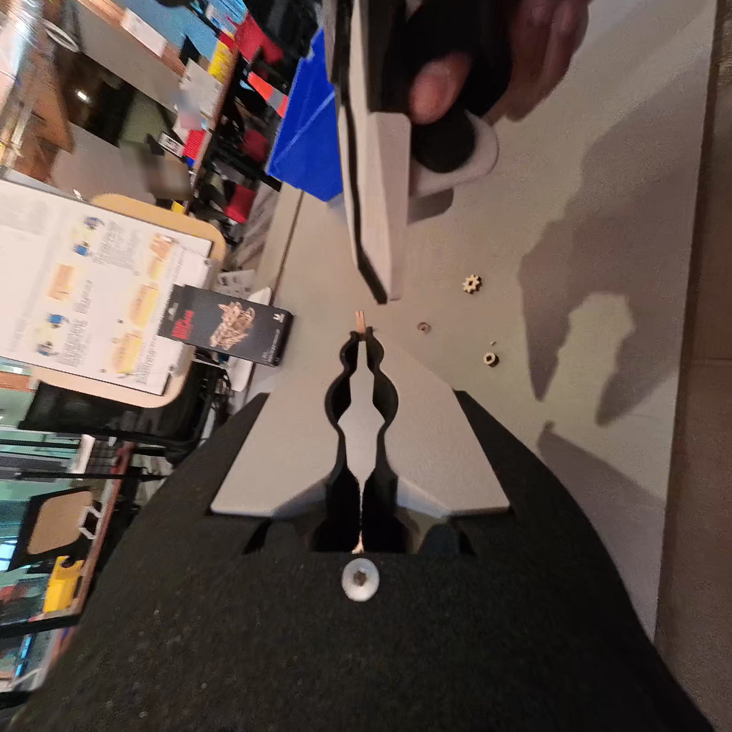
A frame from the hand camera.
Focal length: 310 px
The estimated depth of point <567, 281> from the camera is 7.6 in.
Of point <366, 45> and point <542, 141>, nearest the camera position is point <366, 45>.
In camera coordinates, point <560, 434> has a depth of 6.9 in.
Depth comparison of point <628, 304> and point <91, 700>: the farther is point <628, 304>.
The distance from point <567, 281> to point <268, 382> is 17.8 in.
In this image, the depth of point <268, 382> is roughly 20.8 in.
